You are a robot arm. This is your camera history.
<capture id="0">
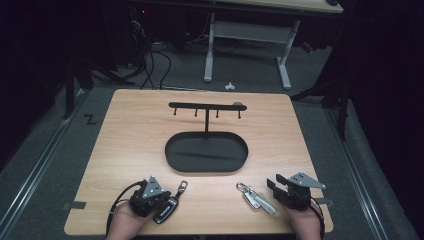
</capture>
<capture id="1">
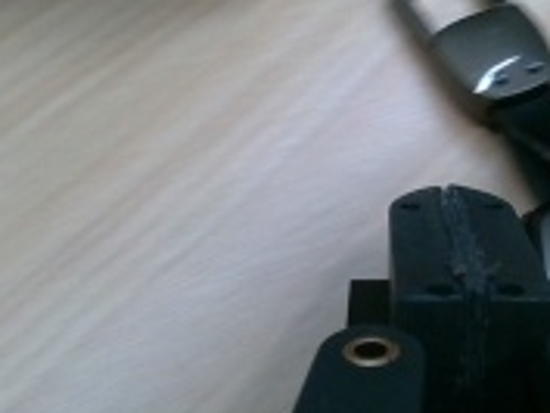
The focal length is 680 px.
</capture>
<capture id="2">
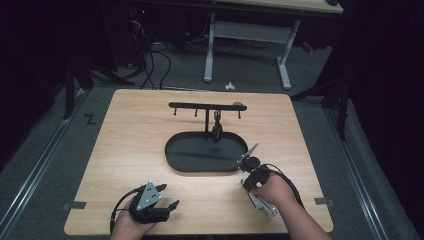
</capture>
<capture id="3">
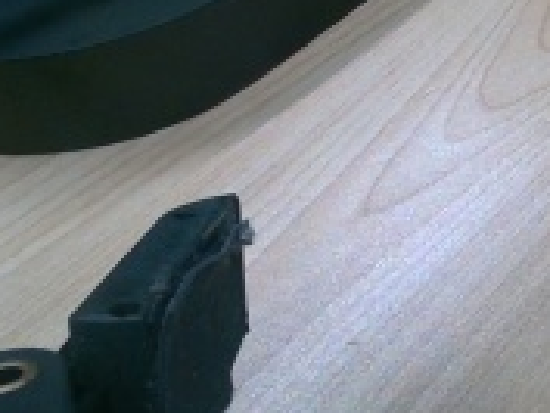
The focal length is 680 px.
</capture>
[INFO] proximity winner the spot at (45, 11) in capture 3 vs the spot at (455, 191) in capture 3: spot at (455, 191) in capture 3
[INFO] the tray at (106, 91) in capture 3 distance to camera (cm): 17.0
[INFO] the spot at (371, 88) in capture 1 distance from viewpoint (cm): 13.2
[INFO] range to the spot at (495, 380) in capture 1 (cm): 7.4
